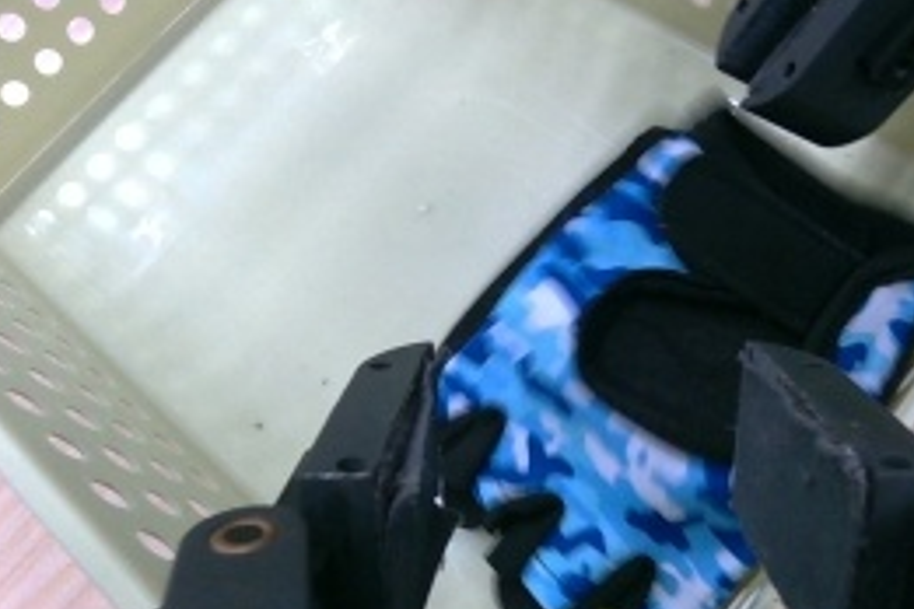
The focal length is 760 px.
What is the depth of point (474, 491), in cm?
18.2
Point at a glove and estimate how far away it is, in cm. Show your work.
Position in the image: (705, 253)
Opposite edges: (497, 586), (810, 177)
Size in the image = √((810 − 497)² + (586 − 177)²) = 515 px
Real size ≈ 12.4 cm
Distance from the camera = focal length × real size / size in the image = 760 × 12.4 / 515 = 18.3 cm
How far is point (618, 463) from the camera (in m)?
0.18
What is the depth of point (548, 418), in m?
0.18
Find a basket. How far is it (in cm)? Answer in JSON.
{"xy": [180, 162], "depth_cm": 25.3}
